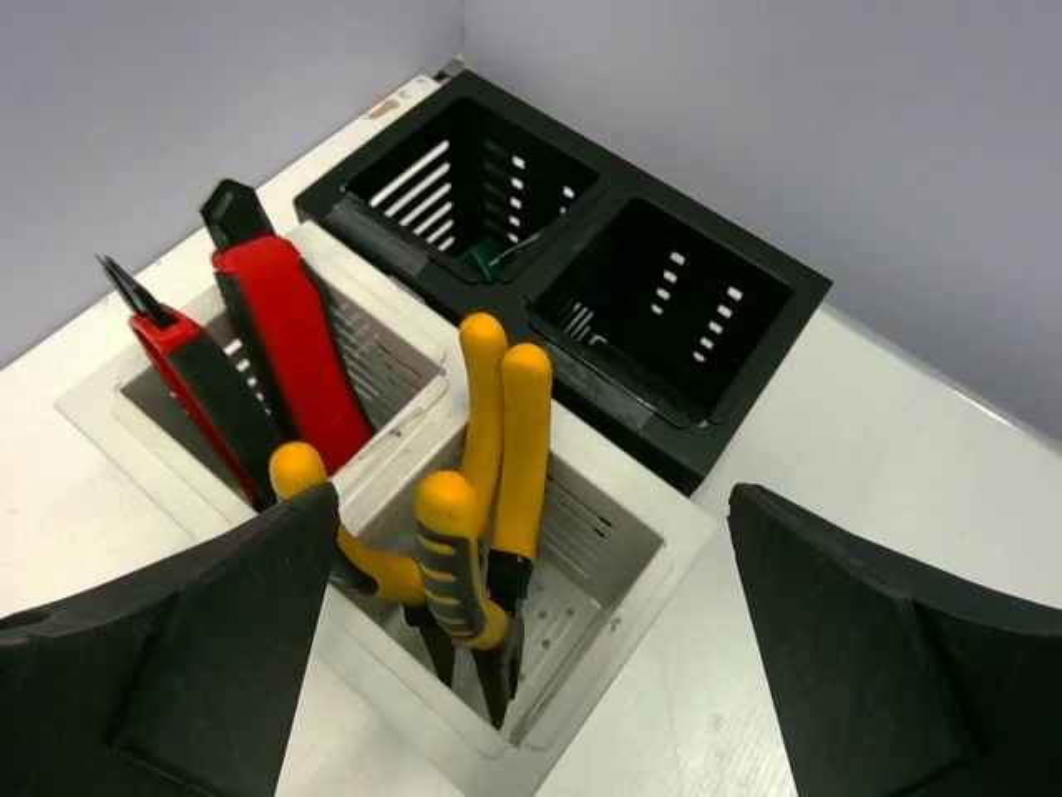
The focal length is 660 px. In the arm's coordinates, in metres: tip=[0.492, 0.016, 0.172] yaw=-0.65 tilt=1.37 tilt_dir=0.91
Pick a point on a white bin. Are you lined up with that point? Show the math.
White bin: at (581, 540)
Where the gripper would land if lowered vertically: (522, 583)
Gap right in the picture ≈ 0.023 m
Gap up in the picture ≈ 0.026 m
Picture right, in the arm's axes = (cos(yaw), sin(yaw)) = (cos(-0.65), sin(-0.65)) = (0.796, -0.605)
Picture up, in the arm's axes = (-sin(yaw), cos(yaw)) = (0.605, 0.796)
Move = gap right × picture right + gap up × picture up = 0.023 × (0.796, -0.605) + 0.026 × (0.605, 0.796) = (0.034, 0.007) m
Target = tip + move = (0.492, 0.016) + (0.034, 0.007) = (0.526, 0.023) m
Length of the move = √(0.034² + 0.007²) = 0.035 m
Lined up (within 0.02 m)? 0.035 ≥ 0.02, so no
